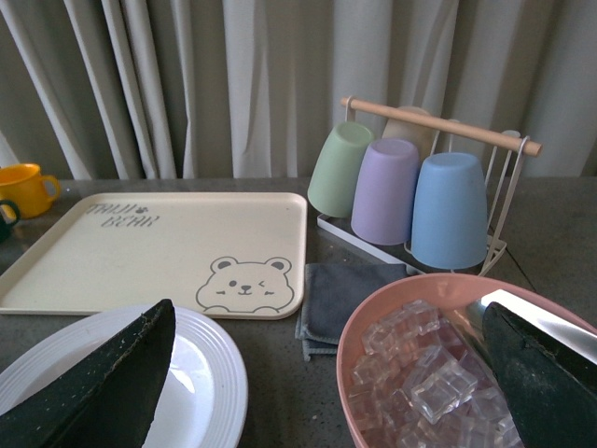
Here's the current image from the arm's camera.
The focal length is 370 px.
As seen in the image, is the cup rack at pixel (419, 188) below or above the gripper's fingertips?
Above
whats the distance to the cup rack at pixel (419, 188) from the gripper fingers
Approximately 12.1 inches
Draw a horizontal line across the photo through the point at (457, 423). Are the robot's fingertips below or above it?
Above
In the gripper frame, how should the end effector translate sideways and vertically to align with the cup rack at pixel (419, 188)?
Right: 4.5 inches, down: 3.3 inches
